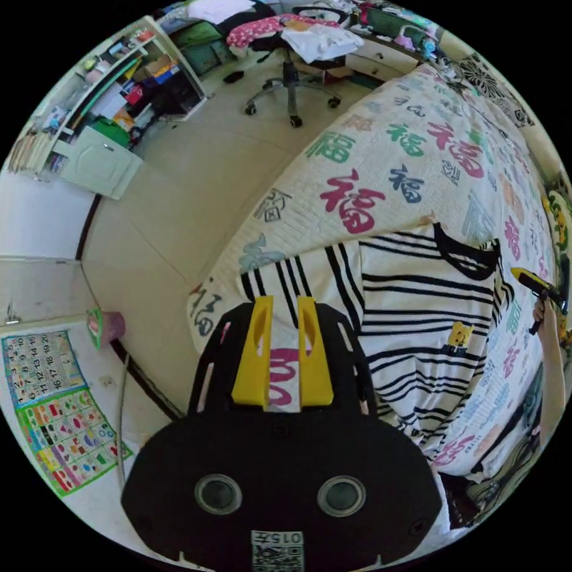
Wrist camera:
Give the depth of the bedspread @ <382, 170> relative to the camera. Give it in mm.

Approx. 298 millimetres

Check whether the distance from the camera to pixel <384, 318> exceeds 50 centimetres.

No

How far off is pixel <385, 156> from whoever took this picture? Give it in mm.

Approx. 295 millimetres

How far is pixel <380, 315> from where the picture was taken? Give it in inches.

Approx. 11.2 inches

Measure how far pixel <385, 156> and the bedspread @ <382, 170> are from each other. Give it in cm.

Approx. 4.9 centimetres

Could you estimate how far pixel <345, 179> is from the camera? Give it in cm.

Approx. 30.7 centimetres

